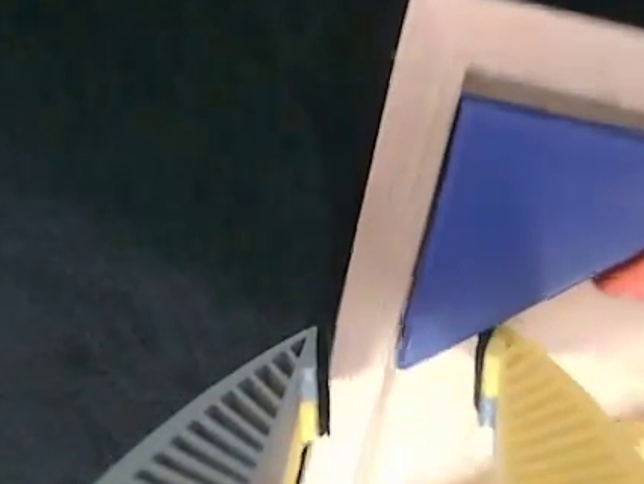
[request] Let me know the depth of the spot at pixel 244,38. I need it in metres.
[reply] 0.107 m
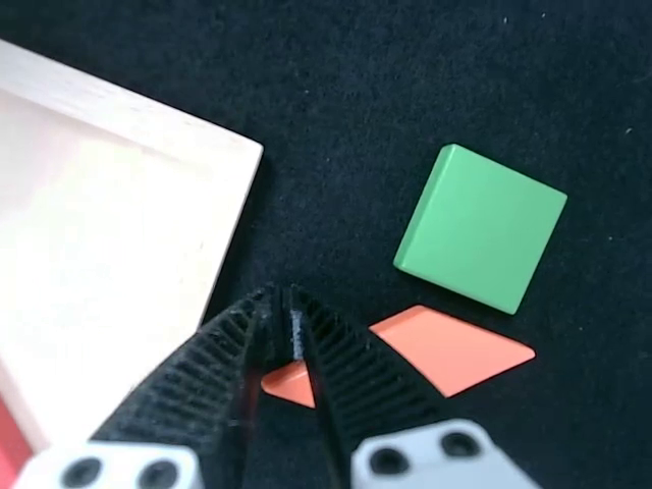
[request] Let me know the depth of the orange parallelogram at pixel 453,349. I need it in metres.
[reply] 0.126 m
